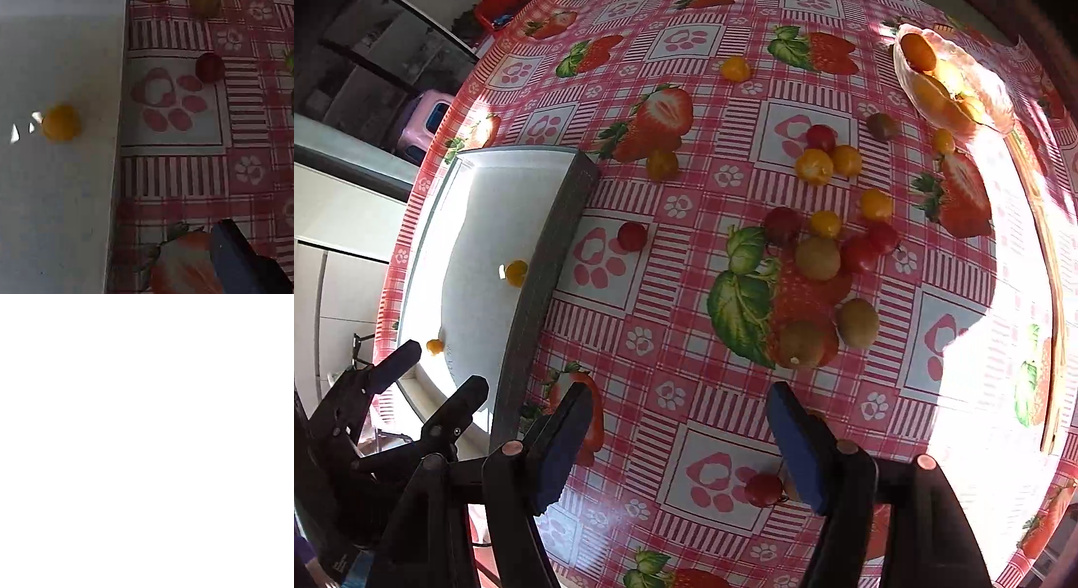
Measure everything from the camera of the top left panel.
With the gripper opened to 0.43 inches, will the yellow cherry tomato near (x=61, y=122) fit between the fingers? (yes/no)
no

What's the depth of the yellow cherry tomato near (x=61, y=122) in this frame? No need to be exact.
8 inches

